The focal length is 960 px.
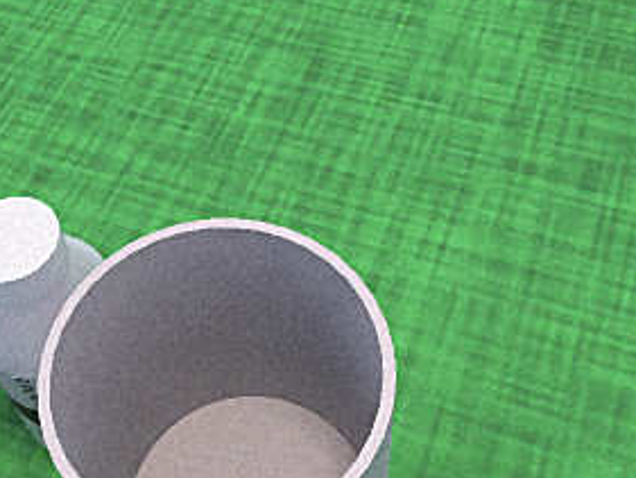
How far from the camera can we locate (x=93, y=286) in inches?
10.25

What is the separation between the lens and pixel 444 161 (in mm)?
424

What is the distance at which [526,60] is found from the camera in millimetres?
456

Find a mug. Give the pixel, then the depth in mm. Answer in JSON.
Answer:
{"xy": [213, 440], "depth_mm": 351}

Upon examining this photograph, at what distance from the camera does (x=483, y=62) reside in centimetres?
45.6

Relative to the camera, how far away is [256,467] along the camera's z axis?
0.345 m

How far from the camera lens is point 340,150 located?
42.9 cm

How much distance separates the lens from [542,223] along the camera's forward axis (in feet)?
1.328

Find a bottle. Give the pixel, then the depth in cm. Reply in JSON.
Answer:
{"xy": [19, 291], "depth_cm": 27.3}
